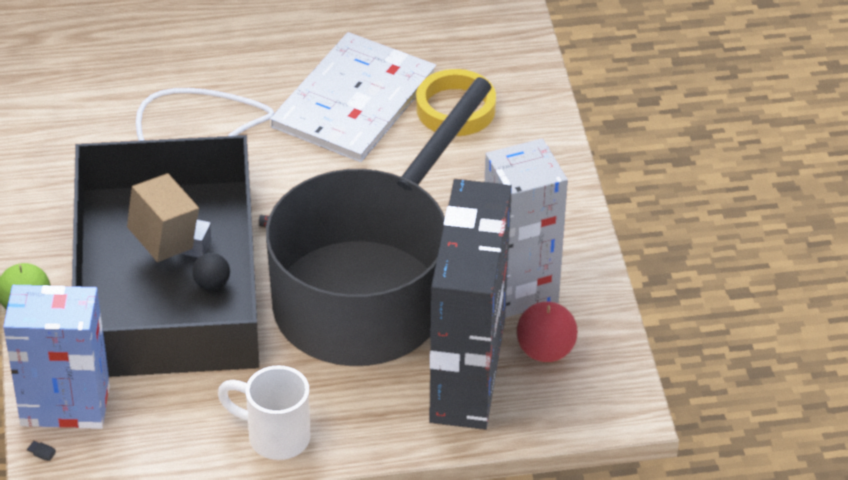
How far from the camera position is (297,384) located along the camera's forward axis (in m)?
2.48

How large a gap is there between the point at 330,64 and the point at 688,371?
0.95m

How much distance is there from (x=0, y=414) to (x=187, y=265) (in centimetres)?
93.7

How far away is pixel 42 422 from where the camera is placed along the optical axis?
2.51 m

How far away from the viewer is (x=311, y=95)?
2876 millimetres

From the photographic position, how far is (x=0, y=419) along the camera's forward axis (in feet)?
11.51

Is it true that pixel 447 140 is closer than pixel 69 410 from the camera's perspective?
No

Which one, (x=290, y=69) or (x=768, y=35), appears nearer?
(x=290, y=69)

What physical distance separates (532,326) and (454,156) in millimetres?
344

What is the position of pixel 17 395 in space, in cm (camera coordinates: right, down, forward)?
(-43.1, 16.5, 247.9)

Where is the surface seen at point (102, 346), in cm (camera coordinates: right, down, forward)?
(-34.3, 11.4, 249.5)

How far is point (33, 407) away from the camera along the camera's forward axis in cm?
249.2

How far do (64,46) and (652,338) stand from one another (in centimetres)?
113.0

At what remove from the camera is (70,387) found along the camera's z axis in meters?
2.47

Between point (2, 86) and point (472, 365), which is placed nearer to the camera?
point (472, 365)

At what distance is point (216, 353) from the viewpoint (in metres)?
2.55

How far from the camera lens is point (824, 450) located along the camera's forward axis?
348.3 cm

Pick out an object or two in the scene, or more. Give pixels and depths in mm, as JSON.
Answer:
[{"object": "mug", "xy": [273, 411], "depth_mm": 2434}, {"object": "pot", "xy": [361, 255], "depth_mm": 2697}]
